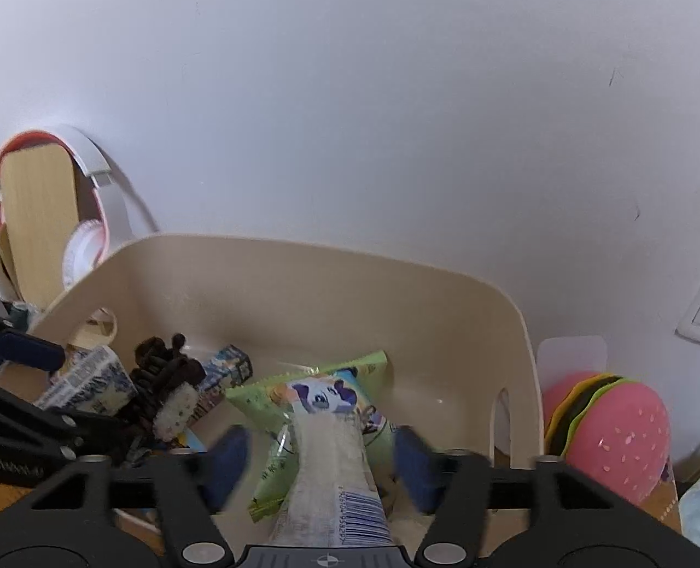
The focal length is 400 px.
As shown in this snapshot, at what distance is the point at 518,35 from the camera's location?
0.228m

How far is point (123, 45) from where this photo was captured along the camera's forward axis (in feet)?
0.896

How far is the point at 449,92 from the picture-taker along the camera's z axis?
26.1 cm

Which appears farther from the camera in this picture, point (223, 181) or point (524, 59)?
point (223, 181)

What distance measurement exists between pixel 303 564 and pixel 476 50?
28.9 centimetres

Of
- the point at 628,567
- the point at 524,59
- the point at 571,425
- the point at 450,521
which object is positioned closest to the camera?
the point at 628,567

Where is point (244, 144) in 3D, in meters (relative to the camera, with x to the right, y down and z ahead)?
(-0.079, -0.111, 0.308)

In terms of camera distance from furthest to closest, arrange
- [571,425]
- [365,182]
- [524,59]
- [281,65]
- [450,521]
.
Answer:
[365,182] > [281,65] > [524,59] > [571,425] > [450,521]

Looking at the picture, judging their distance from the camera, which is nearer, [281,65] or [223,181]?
[281,65]

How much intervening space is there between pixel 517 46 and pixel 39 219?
16.99 inches

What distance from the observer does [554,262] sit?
311 millimetres

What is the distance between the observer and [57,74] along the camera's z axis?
293 mm

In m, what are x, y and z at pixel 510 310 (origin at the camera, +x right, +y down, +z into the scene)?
(0.099, 0.014, 0.248)

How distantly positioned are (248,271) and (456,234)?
0.528ft

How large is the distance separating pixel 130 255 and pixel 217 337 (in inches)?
4.15

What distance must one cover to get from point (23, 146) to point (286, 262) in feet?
1.038

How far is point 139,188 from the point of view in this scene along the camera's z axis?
0.342 metres

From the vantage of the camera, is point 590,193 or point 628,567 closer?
point 628,567

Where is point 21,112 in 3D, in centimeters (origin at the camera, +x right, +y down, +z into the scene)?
(-33.6, -20.3, 31.9)

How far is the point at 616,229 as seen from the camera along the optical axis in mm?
283

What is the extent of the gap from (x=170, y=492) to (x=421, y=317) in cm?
25.0

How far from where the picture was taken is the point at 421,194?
0.305 meters

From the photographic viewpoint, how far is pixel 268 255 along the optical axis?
12.16 inches
